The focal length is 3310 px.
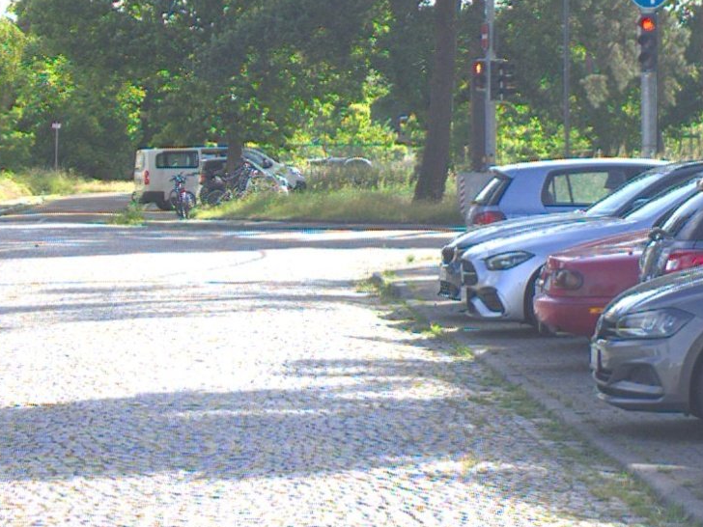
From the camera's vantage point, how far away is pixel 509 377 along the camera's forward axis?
2358 centimetres

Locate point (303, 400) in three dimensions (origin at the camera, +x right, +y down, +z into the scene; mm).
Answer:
(-301, 854, 20836)

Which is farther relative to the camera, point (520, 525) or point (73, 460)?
point (73, 460)

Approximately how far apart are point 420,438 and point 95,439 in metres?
1.99

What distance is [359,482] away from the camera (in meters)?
15.6

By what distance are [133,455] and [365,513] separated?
2743mm

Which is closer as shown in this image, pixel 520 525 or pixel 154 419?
pixel 520 525

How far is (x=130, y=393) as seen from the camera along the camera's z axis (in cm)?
2091

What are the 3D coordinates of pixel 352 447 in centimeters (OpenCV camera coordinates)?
(1, 97, 1754)

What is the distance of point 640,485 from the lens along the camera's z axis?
16.4 metres

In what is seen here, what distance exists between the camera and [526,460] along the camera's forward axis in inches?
673

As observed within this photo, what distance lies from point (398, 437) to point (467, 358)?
26.4 feet

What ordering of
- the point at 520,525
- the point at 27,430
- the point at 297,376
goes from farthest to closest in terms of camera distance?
the point at 297,376, the point at 27,430, the point at 520,525

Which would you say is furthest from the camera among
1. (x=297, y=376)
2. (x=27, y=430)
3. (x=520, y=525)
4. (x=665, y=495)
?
(x=297, y=376)

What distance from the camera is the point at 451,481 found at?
52.4ft

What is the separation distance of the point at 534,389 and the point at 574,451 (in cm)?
428

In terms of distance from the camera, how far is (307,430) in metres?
18.5

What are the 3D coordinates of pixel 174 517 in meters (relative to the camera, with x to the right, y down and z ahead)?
(-0.75, 1.06, 13.90)

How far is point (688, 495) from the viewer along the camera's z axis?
15.7 m

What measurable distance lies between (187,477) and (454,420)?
4.08m

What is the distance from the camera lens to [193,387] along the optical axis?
70.5ft

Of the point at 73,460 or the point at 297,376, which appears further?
the point at 297,376

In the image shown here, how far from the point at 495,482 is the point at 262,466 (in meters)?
1.16
